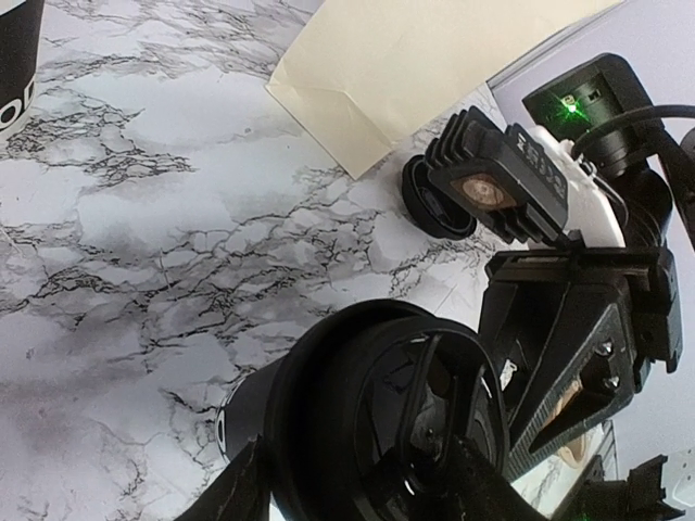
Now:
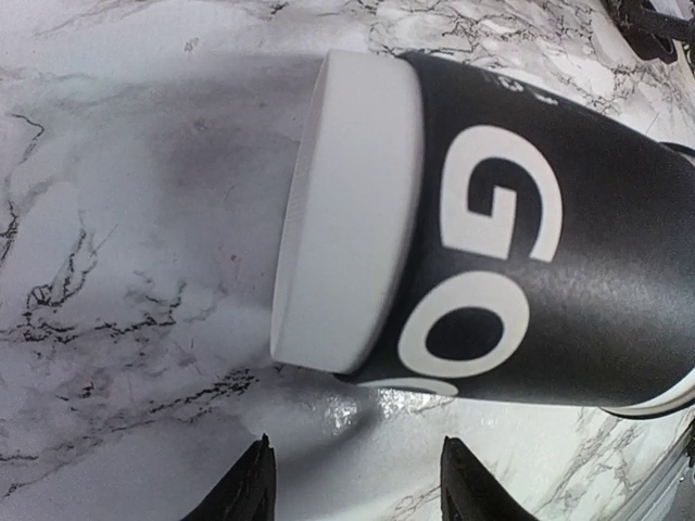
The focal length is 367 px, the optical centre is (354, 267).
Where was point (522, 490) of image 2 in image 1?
out of view
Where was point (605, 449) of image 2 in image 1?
out of view
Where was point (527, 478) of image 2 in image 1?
out of view
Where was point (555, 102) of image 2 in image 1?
moved
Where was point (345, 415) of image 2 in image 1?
out of view
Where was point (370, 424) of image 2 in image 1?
out of view
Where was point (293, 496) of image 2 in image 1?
out of view
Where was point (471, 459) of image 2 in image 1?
on the gripper
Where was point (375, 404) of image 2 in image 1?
out of view
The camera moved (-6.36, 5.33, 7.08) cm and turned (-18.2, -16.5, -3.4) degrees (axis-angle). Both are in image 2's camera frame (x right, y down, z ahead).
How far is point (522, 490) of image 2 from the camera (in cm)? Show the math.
In image 1: out of view, so can't triangulate
Depth by eye ≈ 13.8 cm
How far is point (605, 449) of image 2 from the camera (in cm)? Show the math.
In image 1: out of view, so can't triangulate
Depth by eye ≈ 16.6 cm
